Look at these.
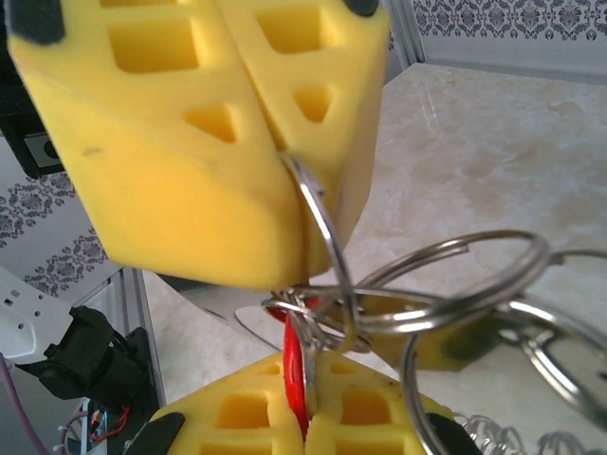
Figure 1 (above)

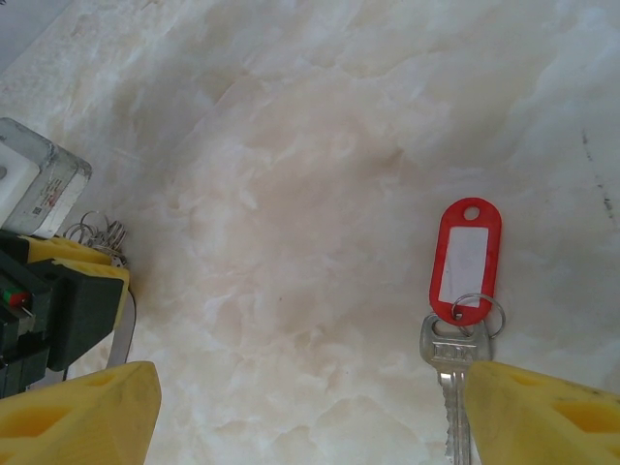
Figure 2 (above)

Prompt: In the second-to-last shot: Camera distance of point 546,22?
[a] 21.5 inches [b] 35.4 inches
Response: [a]

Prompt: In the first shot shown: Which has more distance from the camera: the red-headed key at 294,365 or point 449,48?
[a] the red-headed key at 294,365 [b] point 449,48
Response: [b]

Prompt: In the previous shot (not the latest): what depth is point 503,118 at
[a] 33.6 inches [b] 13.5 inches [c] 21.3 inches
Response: [c]

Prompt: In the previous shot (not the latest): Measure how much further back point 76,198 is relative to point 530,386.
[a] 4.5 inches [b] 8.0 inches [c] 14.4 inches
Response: [c]

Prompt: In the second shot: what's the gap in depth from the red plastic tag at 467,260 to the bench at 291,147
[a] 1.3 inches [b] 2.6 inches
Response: [b]

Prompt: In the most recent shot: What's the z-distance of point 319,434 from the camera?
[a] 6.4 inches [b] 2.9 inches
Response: [a]

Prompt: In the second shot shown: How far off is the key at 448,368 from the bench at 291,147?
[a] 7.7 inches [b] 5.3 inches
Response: [b]

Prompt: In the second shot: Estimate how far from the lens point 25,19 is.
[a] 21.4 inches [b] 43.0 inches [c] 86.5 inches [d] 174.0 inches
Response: [a]

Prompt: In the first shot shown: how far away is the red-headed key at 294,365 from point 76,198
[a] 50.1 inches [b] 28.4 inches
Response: [b]

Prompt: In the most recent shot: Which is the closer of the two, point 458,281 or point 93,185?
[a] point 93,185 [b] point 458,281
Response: [b]

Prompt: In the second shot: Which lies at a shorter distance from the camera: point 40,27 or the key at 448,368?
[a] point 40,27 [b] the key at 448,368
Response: [b]

